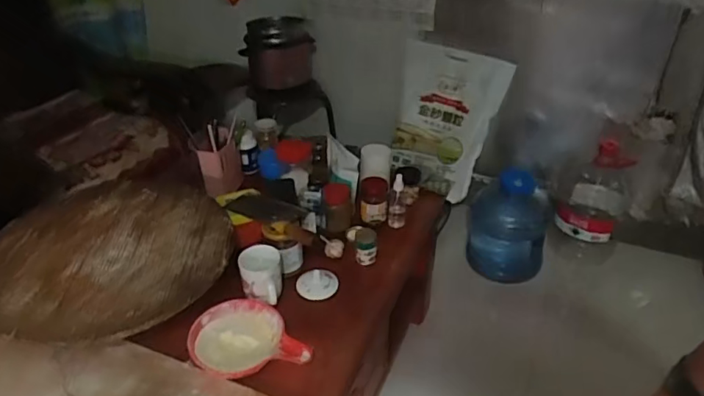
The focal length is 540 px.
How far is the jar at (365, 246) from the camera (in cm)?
116.7
